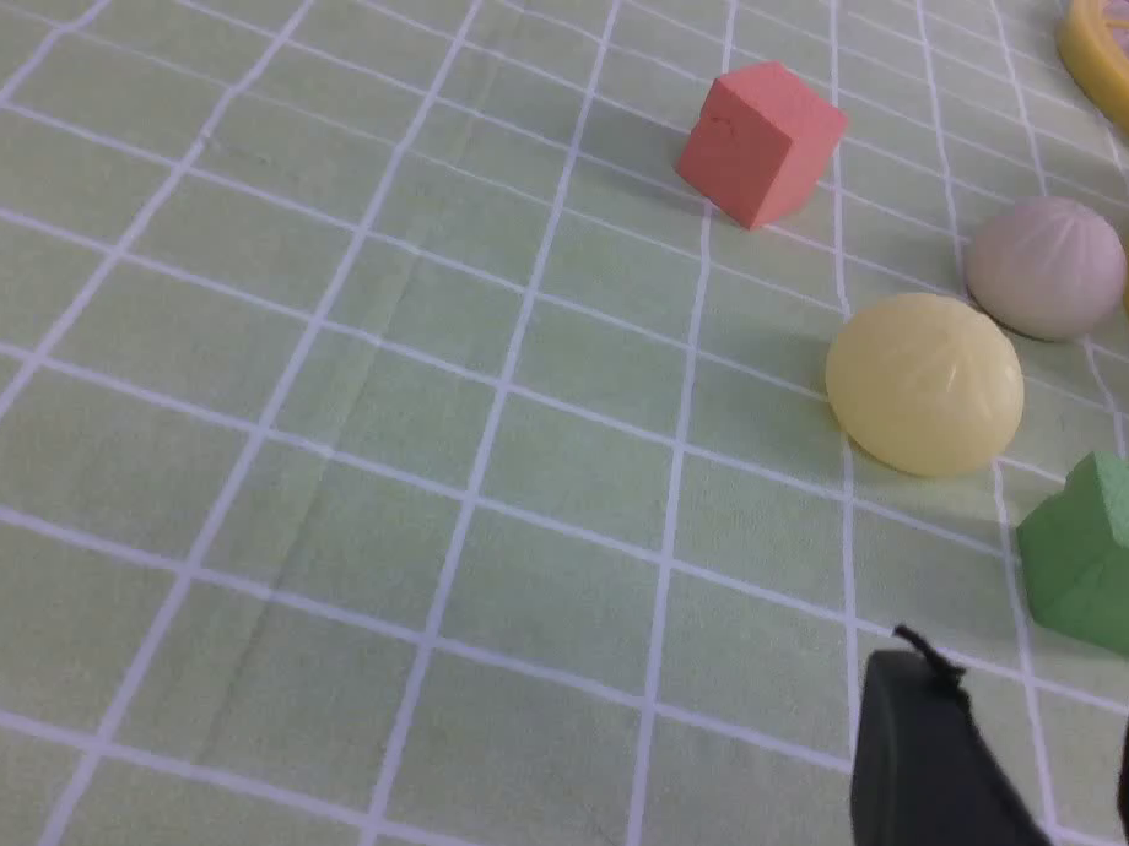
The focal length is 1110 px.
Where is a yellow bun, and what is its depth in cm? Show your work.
Pixel: (922, 359)
Edge pixels: (826, 384), (1022, 384)
Apparent size = 1022 - 826 = 196 px
Real size ~ 5.1 cm
Depth = focal length * real size / apparent size = 1110 * 5.1 / 196 = 28.9 cm
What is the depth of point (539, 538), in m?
0.250
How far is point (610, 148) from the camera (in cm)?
37.0
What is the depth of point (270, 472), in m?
0.237
